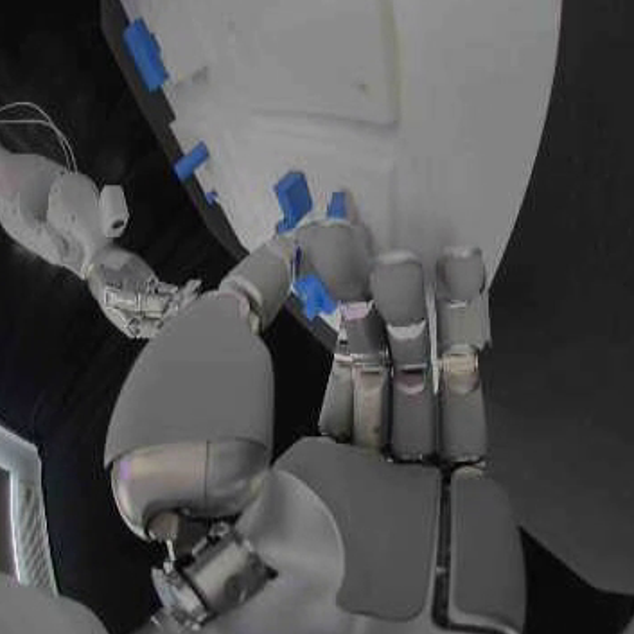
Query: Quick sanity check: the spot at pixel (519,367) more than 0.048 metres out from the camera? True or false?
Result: True
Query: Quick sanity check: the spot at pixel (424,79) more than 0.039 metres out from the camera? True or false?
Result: True
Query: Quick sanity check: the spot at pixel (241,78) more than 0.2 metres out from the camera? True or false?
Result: False
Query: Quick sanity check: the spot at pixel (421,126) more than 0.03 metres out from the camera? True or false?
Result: True
